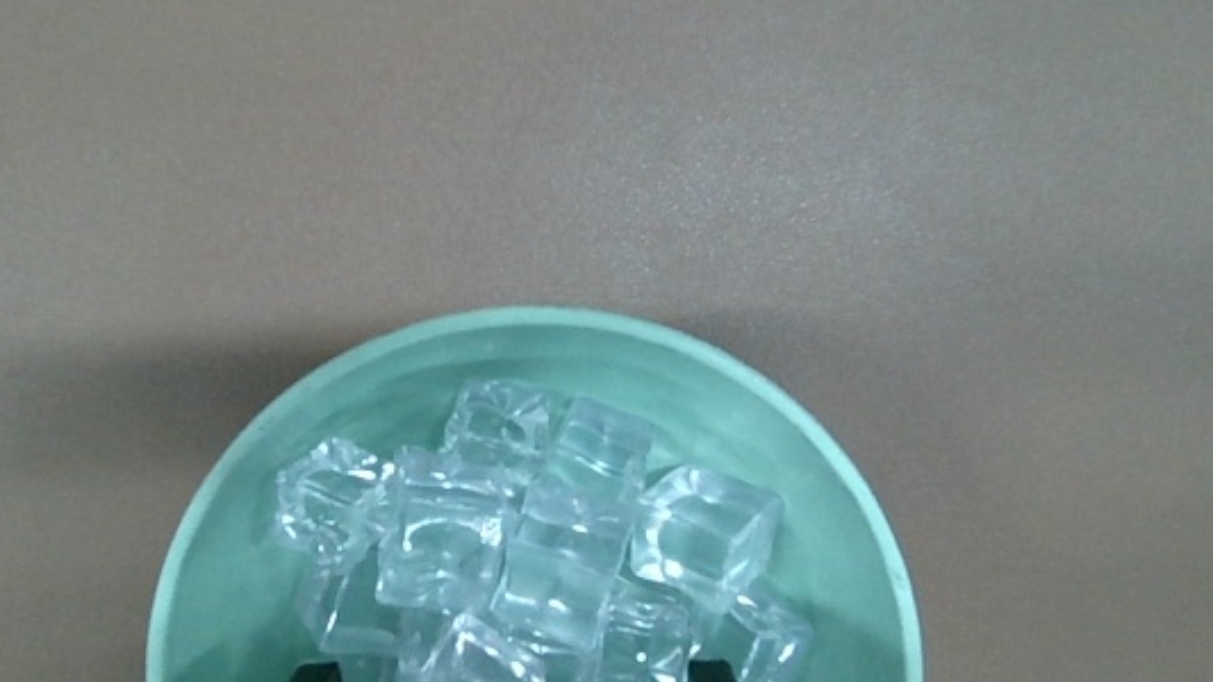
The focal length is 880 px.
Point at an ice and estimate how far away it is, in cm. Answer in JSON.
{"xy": [706, 524], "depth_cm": 17.9}
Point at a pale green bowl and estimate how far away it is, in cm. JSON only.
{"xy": [226, 639], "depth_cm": 16.7}
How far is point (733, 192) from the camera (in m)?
0.19
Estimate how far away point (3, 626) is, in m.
0.20
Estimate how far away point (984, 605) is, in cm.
20.5
